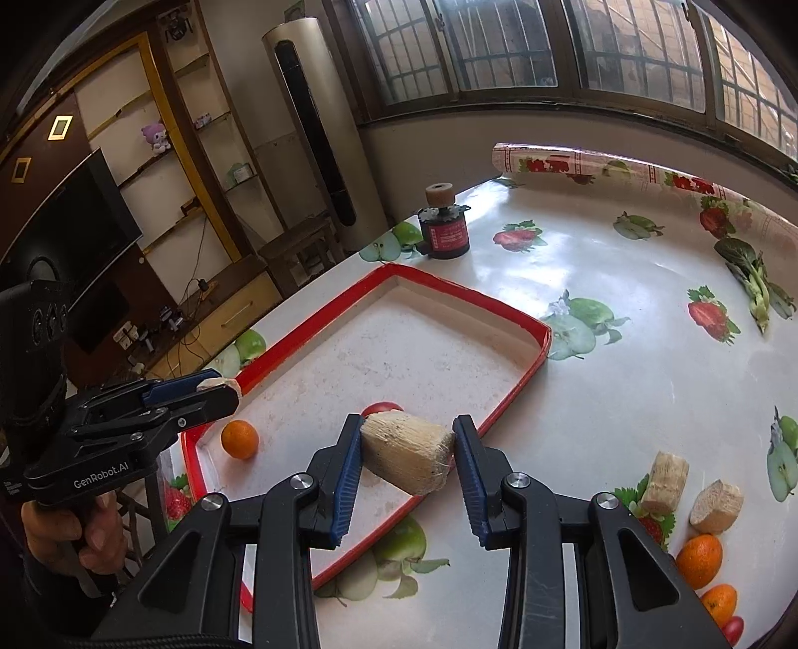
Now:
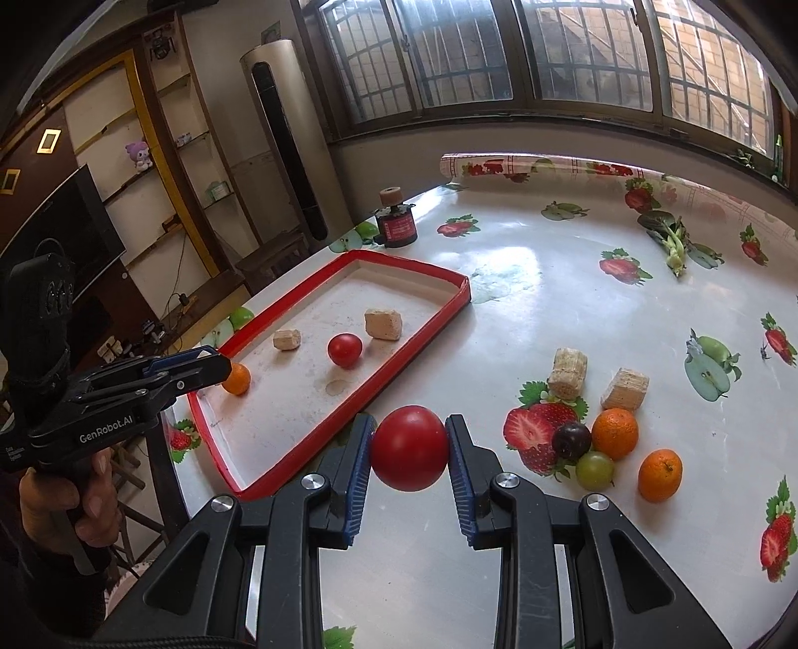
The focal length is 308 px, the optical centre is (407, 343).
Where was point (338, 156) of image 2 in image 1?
[369, 139]
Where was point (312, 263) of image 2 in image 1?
[340, 275]
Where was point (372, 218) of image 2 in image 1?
[413, 219]
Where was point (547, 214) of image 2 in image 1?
[620, 230]
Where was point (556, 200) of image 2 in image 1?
[626, 210]
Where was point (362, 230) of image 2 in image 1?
[401, 233]
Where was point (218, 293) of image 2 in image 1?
[239, 279]
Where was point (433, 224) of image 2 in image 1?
[486, 230]
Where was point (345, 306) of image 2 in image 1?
[381, 344]
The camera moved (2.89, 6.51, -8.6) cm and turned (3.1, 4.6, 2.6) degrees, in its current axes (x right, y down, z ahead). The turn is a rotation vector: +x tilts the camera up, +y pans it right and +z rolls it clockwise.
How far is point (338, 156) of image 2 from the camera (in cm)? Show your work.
In image 1: (369, 139)
Lens distortion: too large to triangulate
Estimated depth ≈ 189.0 cm
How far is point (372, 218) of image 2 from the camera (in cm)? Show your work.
In image 1: (413, 219)
Lens distortion: too large to triangulate
Estimated depth ≈ 51.9 cm
